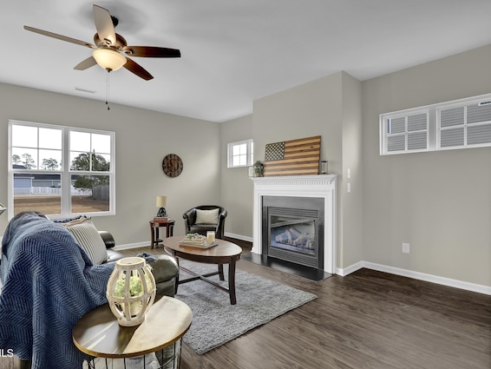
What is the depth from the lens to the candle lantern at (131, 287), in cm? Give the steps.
Opposite edges: (130, 256), (130, 327)
Actual span parallel to the image plane ≈ 32.5 cm
Span in pixels = 327 - 256 = 71 px
Focal length ≈ 260 px
Distance from the camera = focal length × actual span / span in pixels = 260 × 32.5 / 71 = 119.0 cm
